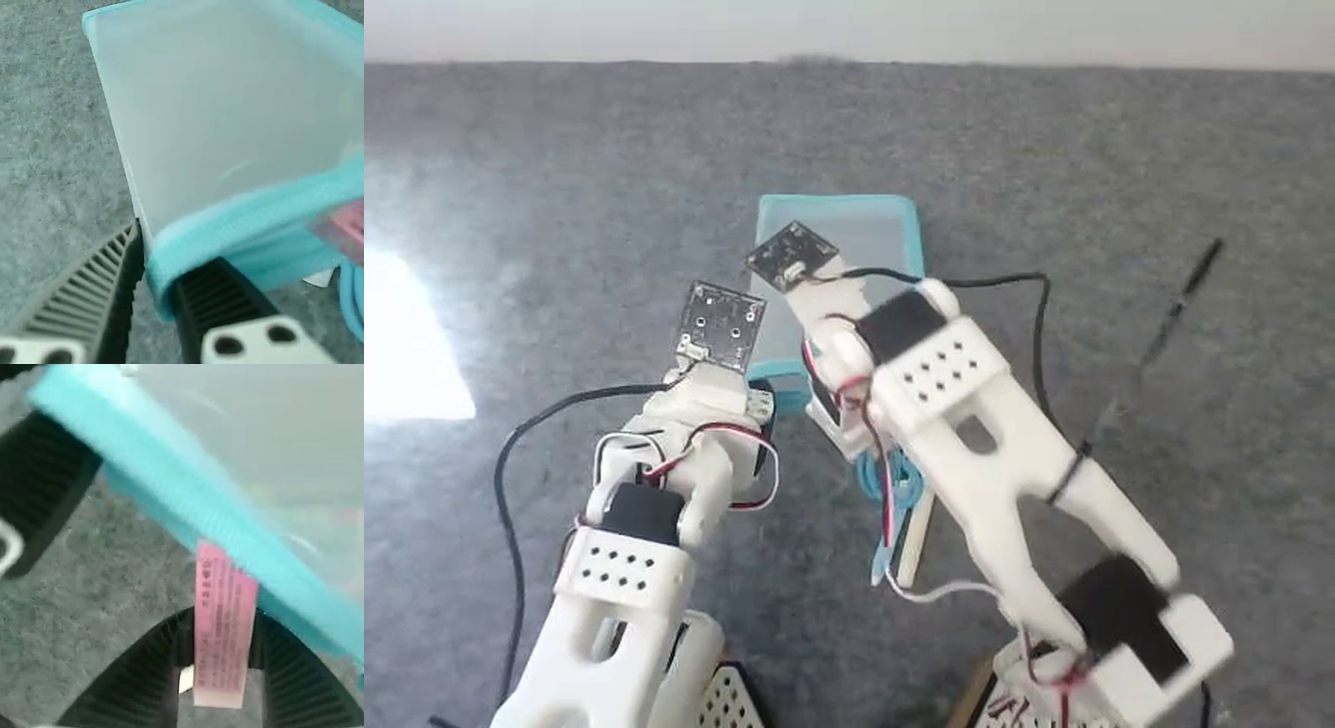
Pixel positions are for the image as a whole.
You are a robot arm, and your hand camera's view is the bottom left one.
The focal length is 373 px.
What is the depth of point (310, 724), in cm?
8.3
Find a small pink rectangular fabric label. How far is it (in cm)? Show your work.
Position in the image: (219, 653)
Endpoints: (195, 625), (252, 626)
Span in the image = sqrt((252 - 195)**2 + (626 - 625)**2) = 57 px
True span ~ 1.9 cm
Depth = focal length * true span / span in the image = 373 * 1.9 / 57 = 12.4 cm
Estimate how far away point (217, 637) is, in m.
0.12
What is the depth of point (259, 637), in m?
0.12
